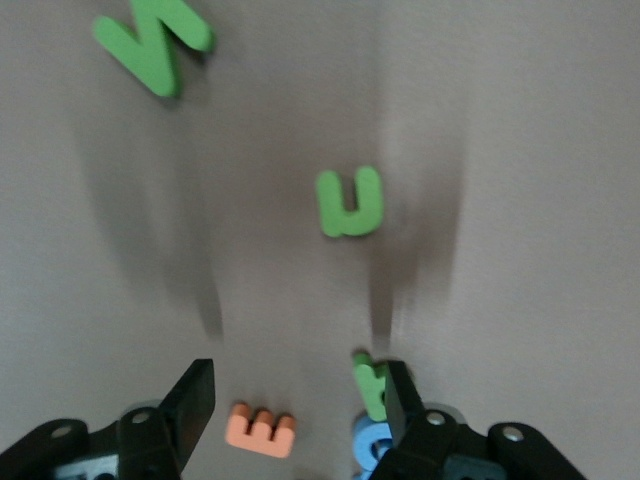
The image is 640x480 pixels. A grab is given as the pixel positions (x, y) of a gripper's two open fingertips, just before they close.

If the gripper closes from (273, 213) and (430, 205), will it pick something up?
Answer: Yes

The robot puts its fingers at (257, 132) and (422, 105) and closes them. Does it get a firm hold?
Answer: No

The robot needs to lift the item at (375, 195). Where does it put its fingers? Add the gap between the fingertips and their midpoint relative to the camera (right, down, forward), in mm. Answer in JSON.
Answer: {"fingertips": [[290, 205], [410, 195]], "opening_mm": 45, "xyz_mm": [10, -16, 147]}

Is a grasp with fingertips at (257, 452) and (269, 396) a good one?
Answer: Yes

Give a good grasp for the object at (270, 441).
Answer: [[204, 410], [322, 438]]

